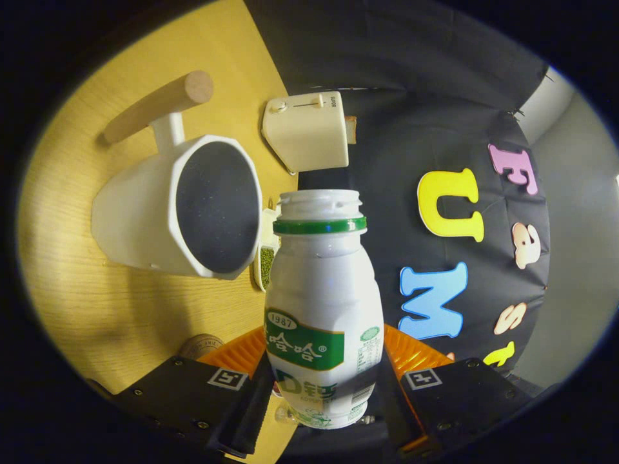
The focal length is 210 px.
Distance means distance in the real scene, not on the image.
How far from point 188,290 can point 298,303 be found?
17.6 centimetres

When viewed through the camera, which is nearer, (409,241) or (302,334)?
(302,334)

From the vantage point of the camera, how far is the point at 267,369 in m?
0.085

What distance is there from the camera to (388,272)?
0.673 m

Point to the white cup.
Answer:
(169, 216)

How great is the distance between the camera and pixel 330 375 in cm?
7.3

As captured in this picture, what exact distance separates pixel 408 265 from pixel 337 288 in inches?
27.06

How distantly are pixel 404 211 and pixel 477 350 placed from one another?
80.5cm

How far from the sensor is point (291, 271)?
0.266 ft

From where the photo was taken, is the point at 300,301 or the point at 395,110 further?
the point at 395,110

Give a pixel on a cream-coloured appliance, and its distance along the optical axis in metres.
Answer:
(308, 133), 0.430 metres

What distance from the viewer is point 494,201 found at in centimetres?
65.9

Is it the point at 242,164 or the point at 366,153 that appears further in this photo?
the point at 366,153

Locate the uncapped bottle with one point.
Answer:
[322, 303]

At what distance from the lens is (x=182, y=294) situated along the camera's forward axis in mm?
181

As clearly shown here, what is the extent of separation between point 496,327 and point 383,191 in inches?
34.45

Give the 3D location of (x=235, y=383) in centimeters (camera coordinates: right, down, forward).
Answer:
(-3.2, 6.8, 5.9)

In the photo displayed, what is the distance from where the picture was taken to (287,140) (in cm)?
44.9

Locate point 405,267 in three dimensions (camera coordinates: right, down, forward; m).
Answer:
(0.332, 0.138, 0.668)

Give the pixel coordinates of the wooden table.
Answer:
(104, 310)

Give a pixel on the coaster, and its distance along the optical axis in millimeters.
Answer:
(201, 345), 176 millimeters

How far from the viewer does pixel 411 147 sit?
73.6 cm
